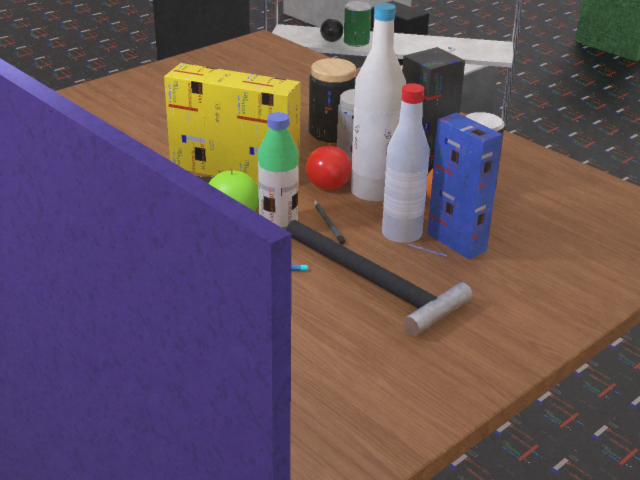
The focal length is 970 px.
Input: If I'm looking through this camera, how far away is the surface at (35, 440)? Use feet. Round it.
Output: 4 ft
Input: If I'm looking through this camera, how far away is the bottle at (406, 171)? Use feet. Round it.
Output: 4 ft
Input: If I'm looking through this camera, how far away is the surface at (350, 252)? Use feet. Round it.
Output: 4 ft
